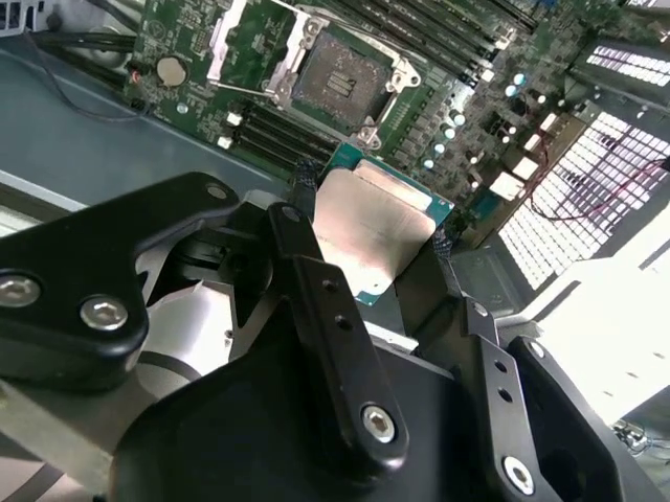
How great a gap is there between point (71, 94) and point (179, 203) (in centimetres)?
27.0

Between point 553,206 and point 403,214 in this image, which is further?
point 553,206

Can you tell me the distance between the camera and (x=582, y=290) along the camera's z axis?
24.4cm

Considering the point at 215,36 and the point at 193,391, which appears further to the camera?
the point at 215,36

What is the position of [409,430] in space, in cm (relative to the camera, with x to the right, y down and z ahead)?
(1.3, 3.2, 7.2)

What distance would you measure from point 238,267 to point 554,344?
1.592 feet

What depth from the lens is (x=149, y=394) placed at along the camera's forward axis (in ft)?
0.212

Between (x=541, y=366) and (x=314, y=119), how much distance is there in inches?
10.35

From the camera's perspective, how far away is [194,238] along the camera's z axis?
0.321 feet

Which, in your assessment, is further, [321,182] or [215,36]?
[215,36]

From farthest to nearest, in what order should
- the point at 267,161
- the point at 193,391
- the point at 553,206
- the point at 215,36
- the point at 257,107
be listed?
the point at 267,161 > the point at 257,107 > the point at 553,206 > the point at 215,36 > the point at 193,391

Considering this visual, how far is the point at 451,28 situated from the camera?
0.287m

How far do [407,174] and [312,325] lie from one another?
0.290m

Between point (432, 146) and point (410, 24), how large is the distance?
9.0 cm

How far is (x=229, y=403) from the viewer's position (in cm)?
6.1

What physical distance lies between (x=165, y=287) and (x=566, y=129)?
0.311m

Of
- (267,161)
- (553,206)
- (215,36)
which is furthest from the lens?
(267,161)

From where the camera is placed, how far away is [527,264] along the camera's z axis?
28.6cm

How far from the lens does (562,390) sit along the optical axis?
3.79 inches

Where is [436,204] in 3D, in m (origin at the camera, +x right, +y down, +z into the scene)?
(0.035, -0.015, 0.140)

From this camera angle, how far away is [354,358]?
0.234 feet

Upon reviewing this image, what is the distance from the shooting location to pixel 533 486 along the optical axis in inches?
2.61

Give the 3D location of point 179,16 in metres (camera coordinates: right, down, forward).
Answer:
(-0.107, -0.162, 0.286)
